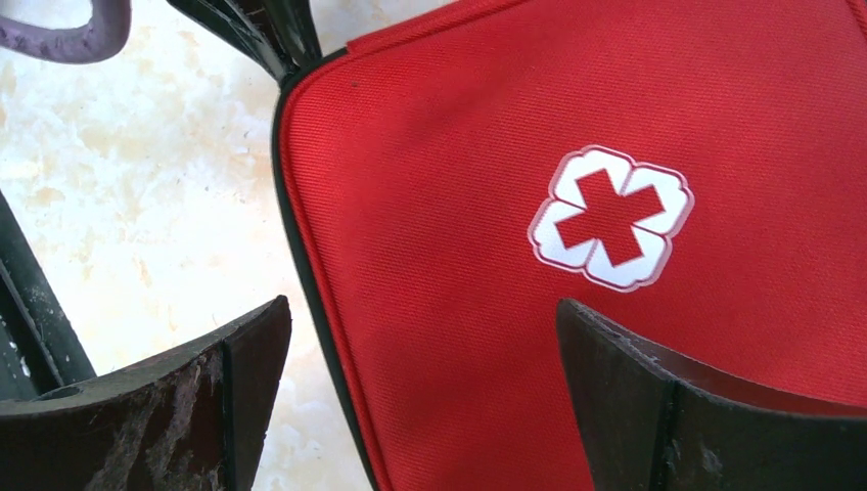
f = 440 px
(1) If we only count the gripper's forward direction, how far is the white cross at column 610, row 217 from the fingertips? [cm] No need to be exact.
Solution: 5 centimeters.
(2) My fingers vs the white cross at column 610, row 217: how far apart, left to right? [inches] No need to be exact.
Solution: 3 inches right.
